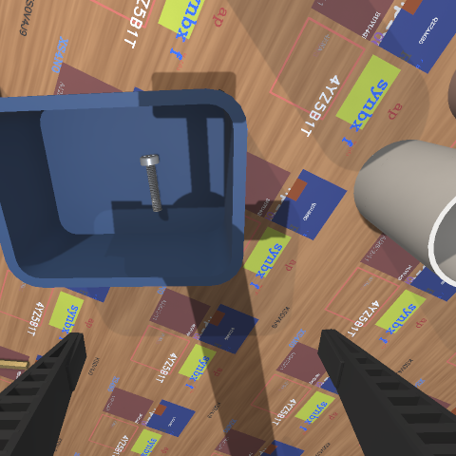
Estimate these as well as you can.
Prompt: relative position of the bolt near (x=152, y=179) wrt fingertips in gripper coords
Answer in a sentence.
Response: In the tool frame, the bolt near (x=152, y=179) is offset from the fingertips by 3.2 centimeters to the left, 2.0 centimeters up and 17.0 centimeters forward.

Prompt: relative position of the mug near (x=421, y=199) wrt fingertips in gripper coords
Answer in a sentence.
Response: In the tool frame, the mug near (x=421, y=199) is offset from the fingertips by 13.8 centimeters to the right, 2.6 centimeters up and 9.3 centimeters forward.

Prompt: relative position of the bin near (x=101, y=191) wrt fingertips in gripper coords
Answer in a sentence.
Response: In the tool frame, the bin near (x=101, y=191) is offset from the fingertips by 7.9 centimeters to the left, 0.5 centimeters up and 18.4 centimeters forward.

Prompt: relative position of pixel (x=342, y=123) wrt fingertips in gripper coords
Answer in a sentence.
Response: In the tool frame, pixel (x=342, y=123) is offset from the fingertips by 12.0 centimeters to the right, 6.2 centimeters up and 17.6 centimeters forward.

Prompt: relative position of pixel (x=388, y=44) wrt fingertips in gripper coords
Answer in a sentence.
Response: In the tool frame, pixel (x=388, y=44) is offset from the fingertips by 14.3 centimeters to the right, 11.8 centimeters up and 17.4 centimeters forward.

